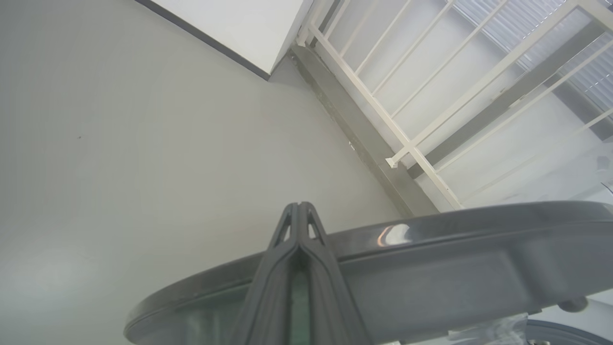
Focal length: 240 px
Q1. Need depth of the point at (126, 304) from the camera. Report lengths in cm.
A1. 48.5

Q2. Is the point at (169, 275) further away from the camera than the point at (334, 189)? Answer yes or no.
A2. No

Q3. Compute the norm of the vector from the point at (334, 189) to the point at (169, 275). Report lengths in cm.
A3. 63.0

